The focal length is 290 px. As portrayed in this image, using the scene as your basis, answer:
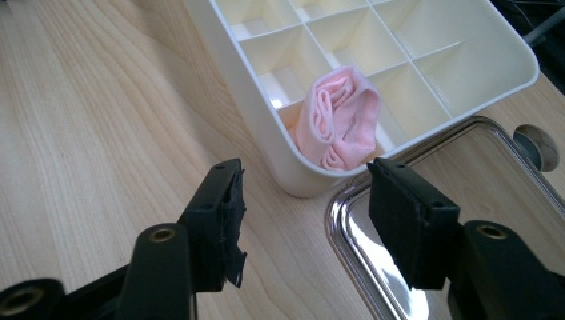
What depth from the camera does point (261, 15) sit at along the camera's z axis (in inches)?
10.30

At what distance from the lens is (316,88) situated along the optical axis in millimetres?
178

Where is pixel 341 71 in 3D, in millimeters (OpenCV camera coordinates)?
(38, -56, 182)

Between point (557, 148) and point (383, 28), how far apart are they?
0.725 feet

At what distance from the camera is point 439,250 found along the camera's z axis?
0.072 metres

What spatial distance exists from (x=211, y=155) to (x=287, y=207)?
6.8 centimetres

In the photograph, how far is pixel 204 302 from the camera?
18.2cm

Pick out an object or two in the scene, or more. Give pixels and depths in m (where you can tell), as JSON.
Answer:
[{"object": "shiny metal-rimmed flat tray", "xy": [347, 226], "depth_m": 0.212}, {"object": "white plastic divided tray", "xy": [427, 74]}]

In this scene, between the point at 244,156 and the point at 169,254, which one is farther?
the point at 244,156

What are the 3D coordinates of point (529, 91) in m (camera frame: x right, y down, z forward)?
(0.262, -0.072, 0.304)

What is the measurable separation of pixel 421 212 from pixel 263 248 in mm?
144

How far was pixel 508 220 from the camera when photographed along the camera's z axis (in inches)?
9.54

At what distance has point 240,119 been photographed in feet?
0.754

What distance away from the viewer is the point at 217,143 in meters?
0.220

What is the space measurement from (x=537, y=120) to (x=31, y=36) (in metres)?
0.461

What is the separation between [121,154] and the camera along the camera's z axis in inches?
8.02

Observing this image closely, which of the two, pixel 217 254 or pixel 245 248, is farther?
pixel 245 248
